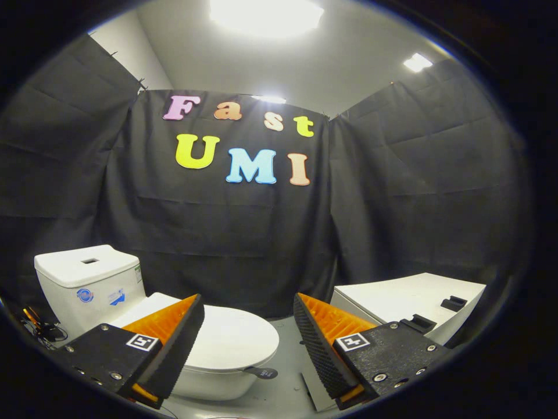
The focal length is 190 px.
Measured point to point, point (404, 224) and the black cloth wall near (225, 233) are 1.1 m apart.
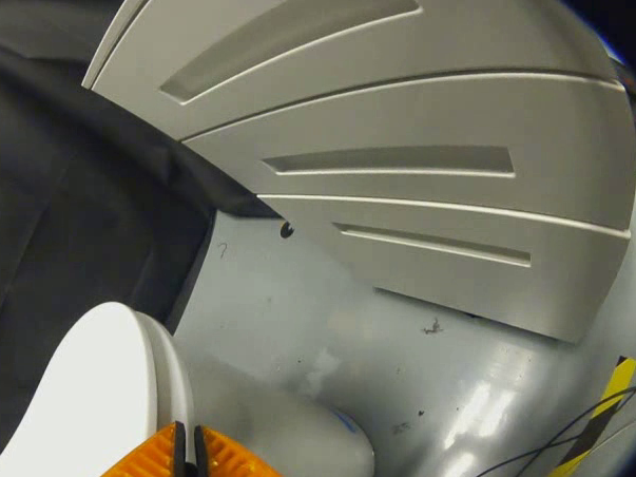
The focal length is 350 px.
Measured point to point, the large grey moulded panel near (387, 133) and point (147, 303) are 1.0 m apart.
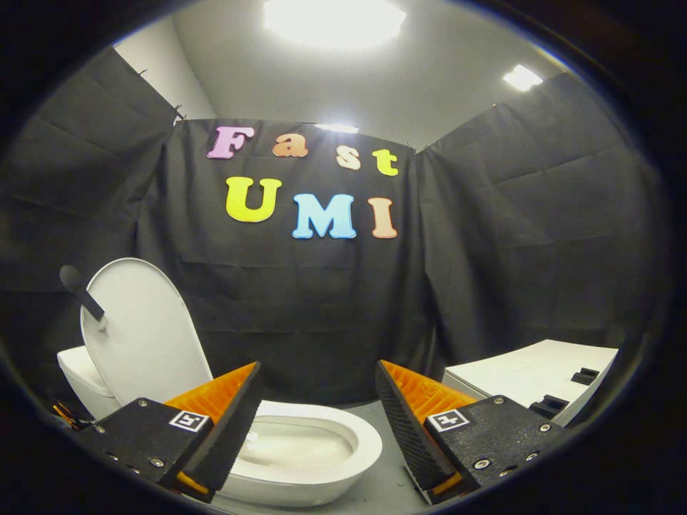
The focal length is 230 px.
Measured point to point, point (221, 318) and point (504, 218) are 1.5 m apart.
